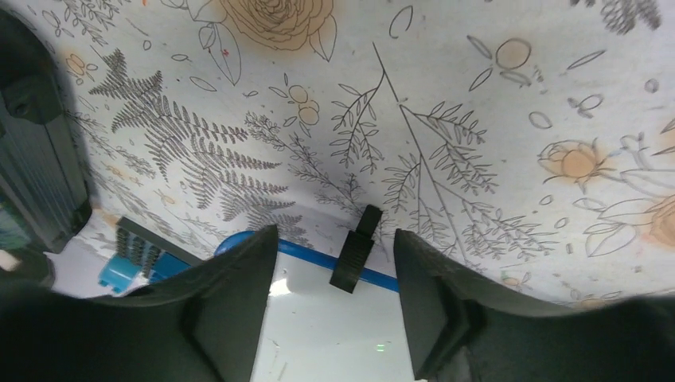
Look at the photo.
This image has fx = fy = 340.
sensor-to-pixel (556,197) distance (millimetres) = 132
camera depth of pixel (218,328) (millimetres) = 83
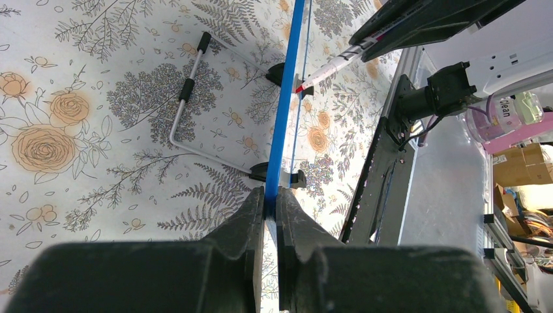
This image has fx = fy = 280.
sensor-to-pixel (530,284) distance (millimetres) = 861
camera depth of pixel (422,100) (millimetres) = 572
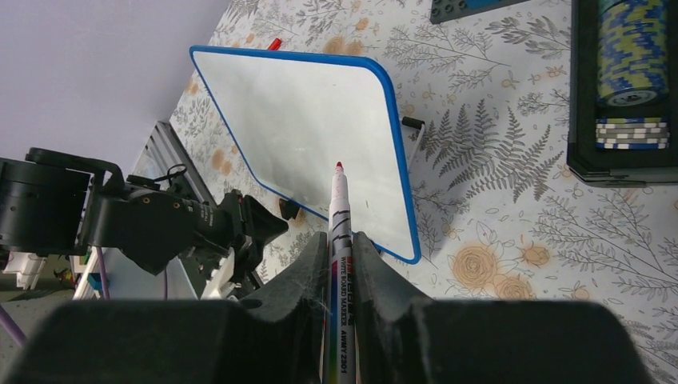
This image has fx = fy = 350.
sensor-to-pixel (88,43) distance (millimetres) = 683
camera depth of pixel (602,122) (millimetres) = 245
